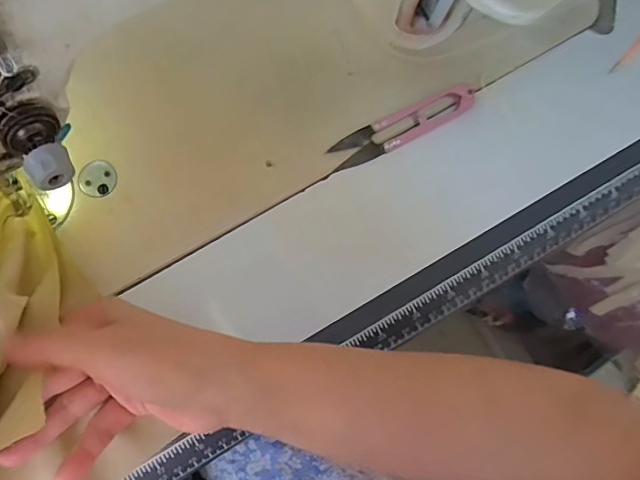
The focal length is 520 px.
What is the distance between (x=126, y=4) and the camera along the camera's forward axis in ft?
0.605

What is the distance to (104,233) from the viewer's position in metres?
0.313

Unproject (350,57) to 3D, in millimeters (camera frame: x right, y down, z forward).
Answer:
(16, -122, 378)

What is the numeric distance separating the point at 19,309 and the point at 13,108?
110 millimetres

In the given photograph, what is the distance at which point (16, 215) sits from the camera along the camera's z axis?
0.297 metres

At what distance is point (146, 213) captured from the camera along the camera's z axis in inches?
12.80

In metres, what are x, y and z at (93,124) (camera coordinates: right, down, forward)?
(-0.148, -0.075, 0.328)

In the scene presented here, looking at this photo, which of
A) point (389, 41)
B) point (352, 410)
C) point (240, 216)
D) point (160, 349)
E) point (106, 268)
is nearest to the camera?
point (160, 349)

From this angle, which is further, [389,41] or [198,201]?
[389,41]

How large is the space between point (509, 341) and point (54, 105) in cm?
95.0

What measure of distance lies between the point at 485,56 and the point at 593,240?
333 mm

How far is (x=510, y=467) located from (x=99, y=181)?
10.96 inches

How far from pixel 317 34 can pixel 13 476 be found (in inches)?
13.49

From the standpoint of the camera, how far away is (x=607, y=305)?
25.14 inches

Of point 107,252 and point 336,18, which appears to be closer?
point 107,252

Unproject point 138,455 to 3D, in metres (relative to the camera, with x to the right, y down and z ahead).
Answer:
(-0.103, 0.123, 0.276)

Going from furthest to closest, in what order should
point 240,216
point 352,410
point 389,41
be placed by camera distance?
point 389,41 > point 240,216 > point 352,410

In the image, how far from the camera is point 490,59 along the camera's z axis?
389mm

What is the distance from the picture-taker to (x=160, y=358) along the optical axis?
0.713 feet

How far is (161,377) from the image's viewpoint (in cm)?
21.7

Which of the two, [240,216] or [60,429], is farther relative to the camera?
[240,216]

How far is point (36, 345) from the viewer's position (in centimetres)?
22.8

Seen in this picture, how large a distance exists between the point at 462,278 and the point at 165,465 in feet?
0.693
